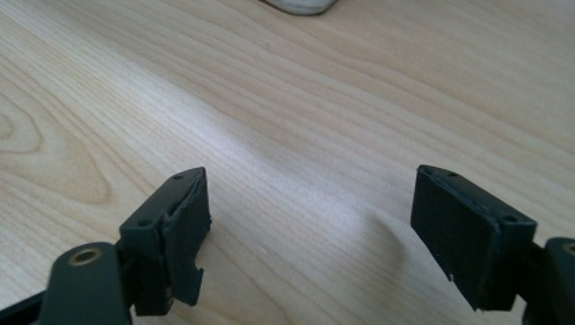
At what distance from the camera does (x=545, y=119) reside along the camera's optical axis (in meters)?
0.146

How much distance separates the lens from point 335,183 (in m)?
0.119

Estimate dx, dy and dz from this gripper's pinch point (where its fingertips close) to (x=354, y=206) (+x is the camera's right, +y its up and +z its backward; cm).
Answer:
(1.8, -1.1, -0.3)

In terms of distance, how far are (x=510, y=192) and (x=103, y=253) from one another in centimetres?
14.8

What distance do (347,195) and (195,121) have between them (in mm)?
71

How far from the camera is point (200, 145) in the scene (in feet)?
0.396

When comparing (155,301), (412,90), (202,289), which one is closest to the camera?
(155,301)

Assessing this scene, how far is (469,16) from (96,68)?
21.1 centimetres

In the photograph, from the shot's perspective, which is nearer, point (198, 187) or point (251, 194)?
point (198, 187)

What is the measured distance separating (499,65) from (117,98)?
0.645 feet

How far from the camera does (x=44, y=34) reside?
141 mm

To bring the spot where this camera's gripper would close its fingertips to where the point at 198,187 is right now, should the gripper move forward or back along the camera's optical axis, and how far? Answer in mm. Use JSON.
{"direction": "back", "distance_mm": 31}

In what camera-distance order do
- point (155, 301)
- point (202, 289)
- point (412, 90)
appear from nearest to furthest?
point (155, 301), point (202, 289), point (412, 90)

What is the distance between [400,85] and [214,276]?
0.402 feet

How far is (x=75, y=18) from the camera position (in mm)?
149

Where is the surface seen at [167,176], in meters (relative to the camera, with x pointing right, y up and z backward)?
(-0.046, -0.006, -0.113)

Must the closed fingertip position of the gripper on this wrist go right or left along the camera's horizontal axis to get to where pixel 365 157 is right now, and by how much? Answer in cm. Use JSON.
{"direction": "right", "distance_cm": 2.5}

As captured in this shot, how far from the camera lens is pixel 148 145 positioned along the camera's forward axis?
11.8 centimetres

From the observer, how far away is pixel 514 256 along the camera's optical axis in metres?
0.063

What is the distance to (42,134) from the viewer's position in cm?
11.6

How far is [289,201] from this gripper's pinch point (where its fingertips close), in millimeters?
12

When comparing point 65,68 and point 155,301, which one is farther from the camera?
point 65,68

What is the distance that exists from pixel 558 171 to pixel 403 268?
9.2 cm

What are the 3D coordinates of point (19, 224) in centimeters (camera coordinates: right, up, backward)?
(-9.1, -2.1, -9.9)

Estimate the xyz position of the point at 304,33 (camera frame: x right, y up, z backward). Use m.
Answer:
(0.009, 0.070, -0.160)

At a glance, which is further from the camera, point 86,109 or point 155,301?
point 86,109

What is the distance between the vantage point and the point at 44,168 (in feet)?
0.358
